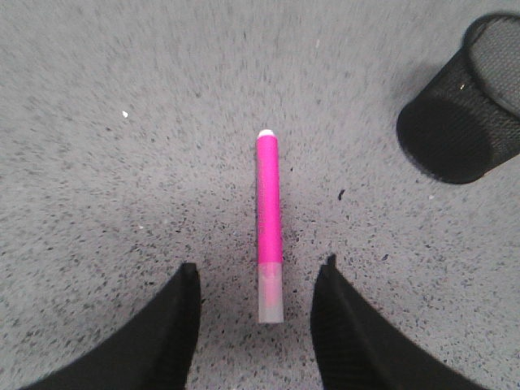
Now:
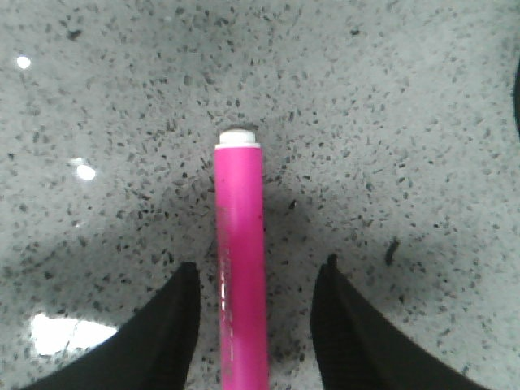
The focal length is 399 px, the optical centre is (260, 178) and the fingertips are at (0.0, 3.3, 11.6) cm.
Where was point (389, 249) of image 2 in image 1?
[339, 193]
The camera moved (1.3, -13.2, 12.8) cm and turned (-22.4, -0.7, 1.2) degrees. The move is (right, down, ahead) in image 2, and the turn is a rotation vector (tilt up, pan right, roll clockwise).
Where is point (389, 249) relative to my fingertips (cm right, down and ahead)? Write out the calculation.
Same point in image 1: (339, 193)
Lens distortion: small
Without the rotation = (339, 193) rotated by (22.4, 0.7, -1.2) degrees = (348, 29)
Shift in y = 29 - 249 = -220 px
Pixels from centre = 29 - 178 = -149 px
Depth = (focal length × move down - pixels from centre × move ahead) / shift = (399 × (-13.2) - (-149) × 12.8) / (-220) = (-5266.8 - (-1907.2)) / (-220) = -3359.6 / (-220) = 15.3 cm
Right of the camera = (x - centre x) × depth / focal length = (389 - 260) × 15.3 / 399 = 4.9 cm
Down from the camera = (y - centre y) × depth / focal length = (249 - 178) × 15.3 / 399 = 2.7 cm
From the fingertips = (right, down, depth) - fingertips = (4.9, 2.7, 15.3) - (0.0, 3.3, 11.6) = (4.9, -0.6, 3.7) cm
Is that point where the fingertips would close? no
